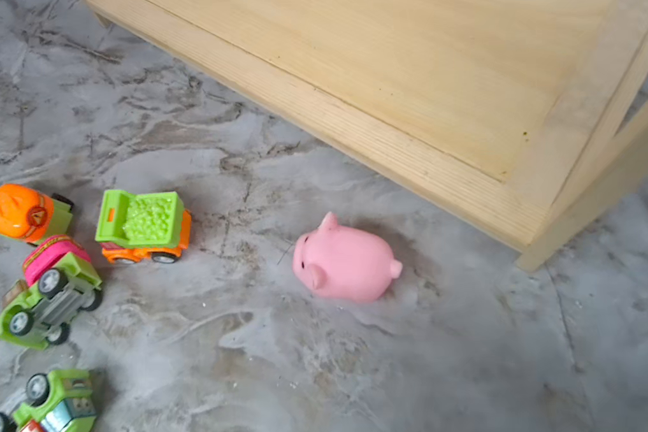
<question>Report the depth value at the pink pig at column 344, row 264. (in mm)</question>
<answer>185 mm</answer>
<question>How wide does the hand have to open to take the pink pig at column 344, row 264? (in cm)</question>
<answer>4.0 cm</answer>
